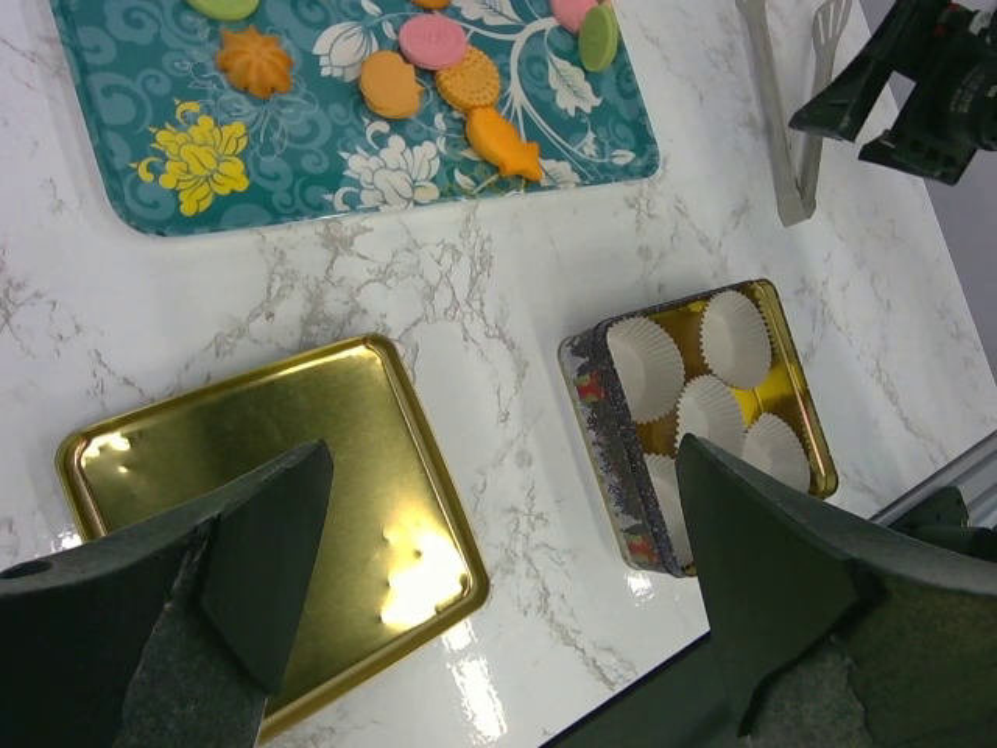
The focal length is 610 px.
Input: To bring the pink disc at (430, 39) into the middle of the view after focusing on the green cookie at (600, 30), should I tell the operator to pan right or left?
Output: left
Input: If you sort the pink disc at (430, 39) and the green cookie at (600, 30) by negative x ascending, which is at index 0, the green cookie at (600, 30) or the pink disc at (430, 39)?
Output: the green cookie
